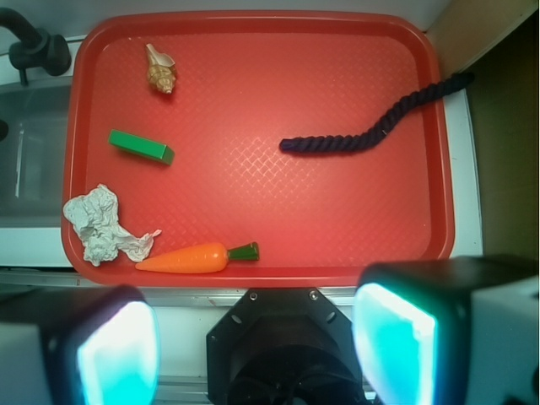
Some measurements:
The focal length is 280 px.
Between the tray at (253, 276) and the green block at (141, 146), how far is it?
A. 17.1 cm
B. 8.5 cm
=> A
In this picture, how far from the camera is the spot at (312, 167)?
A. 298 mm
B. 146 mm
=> A
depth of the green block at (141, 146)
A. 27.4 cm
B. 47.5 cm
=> A
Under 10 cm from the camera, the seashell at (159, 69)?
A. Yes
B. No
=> B
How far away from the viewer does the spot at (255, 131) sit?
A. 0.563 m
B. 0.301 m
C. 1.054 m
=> B
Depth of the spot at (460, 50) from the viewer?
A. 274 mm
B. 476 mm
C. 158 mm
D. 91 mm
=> A
